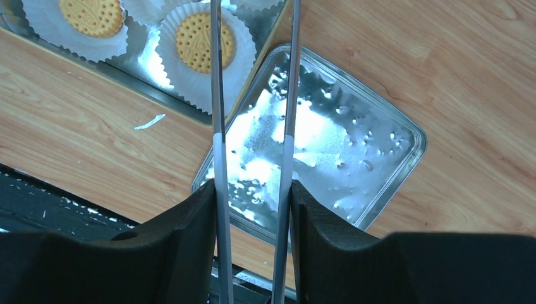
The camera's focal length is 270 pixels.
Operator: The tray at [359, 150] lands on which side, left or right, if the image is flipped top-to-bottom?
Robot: right
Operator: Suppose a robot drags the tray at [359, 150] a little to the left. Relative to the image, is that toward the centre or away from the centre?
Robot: toward the centre
